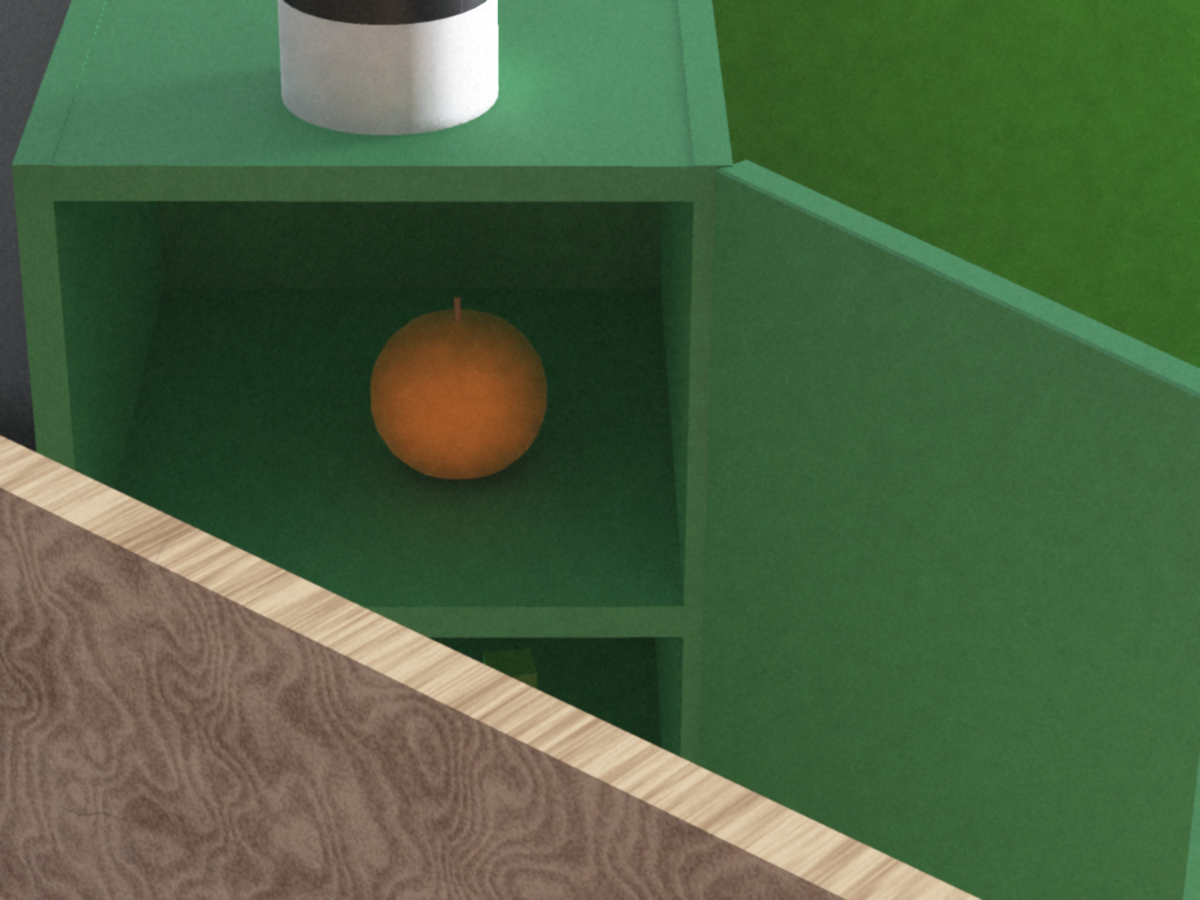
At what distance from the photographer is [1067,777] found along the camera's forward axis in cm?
103.3

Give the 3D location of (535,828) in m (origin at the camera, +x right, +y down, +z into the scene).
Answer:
(-0.016, 0.093, 0.794)

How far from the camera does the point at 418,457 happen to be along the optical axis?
1.219 meters

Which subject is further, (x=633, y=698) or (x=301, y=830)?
(x=633, y=698)

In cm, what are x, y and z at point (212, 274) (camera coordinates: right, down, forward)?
(-16.7, -7.6, 138.8)

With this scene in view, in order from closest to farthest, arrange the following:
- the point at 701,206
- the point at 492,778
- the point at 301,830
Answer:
the point at 492,778
the point at 301,830
the point at 701,206

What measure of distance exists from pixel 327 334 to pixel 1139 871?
0.475 m

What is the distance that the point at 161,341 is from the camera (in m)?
1.346

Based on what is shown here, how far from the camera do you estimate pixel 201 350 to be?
1339mm

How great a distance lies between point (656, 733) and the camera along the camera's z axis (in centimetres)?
140.0

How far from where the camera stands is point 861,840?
1129 millimetres

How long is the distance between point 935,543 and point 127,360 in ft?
1.236

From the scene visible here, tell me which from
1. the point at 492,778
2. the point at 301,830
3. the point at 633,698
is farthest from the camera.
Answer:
the point at 633,698

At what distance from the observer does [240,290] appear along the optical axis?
1389mm

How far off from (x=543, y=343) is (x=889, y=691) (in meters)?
0.310

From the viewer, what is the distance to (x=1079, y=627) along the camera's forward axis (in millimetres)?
1007

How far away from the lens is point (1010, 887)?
1073 mm

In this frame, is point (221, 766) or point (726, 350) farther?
point (726, 350)

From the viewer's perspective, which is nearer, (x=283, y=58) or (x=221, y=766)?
(x=221, y=766)

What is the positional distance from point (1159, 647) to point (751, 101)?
3.671ft

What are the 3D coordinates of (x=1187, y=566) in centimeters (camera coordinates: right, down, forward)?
(17.6, 3.5, 96.1)

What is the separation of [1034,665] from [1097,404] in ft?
0.335

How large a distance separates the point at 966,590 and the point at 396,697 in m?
0.289
